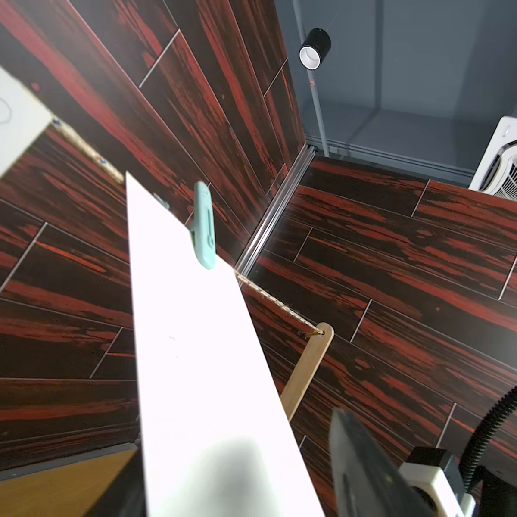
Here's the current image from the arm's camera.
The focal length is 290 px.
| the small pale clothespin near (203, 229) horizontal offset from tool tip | 24 mm left |
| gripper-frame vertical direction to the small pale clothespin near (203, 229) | up |
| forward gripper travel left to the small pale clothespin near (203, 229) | 77 mm |
